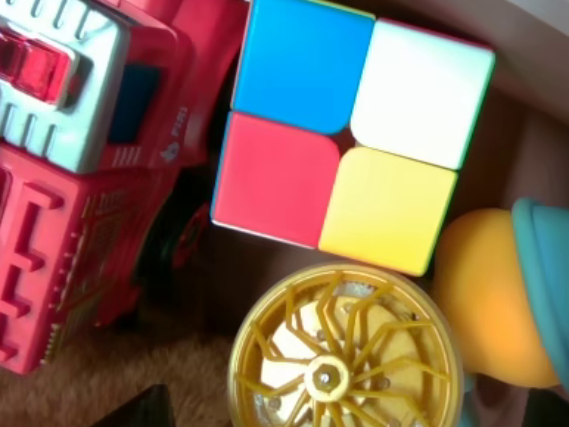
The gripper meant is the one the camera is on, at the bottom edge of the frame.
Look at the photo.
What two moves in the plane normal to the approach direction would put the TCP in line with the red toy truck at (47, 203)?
Roughly 5.6 centimeters to the left and 4.0 centimeters up.
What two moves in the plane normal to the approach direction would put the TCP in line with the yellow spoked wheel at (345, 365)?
Roughly 0.1 centimeters to the left and 0.4 centimeters up.
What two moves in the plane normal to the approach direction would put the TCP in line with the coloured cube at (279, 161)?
Roughly 1.5 centimeters to the left and 4.3 centimeters up.
